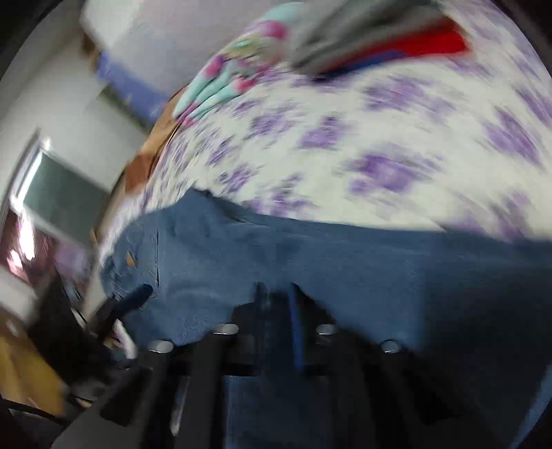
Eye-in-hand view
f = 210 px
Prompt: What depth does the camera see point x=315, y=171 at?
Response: Point x=315, y=171 is at a depth of 15.3 cm.

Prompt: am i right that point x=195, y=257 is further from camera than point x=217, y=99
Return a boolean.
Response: false

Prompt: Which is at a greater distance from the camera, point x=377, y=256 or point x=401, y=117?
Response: Measured from the camera, the farther of point x=377, y=256 and point x=401, y=117 is point x=401, y=117.

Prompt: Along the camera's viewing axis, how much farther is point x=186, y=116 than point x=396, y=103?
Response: Point x=186, y=116 sits deeper in the scene than point x=396, y=103, by 42.7 cm.

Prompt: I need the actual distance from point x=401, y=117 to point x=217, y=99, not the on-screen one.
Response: A string stretched from point x=401, y=117 to point x=217, y=99 would measure 46.3 cm.

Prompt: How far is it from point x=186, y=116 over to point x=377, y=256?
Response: The vector from point x=186, y=116 to point x=377, y=256 has a length of 69.4 cm.

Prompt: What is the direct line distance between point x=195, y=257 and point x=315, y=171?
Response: Point x=315, y=171 lies at a distance from point x=195, y=257 of about 11.3 cm.

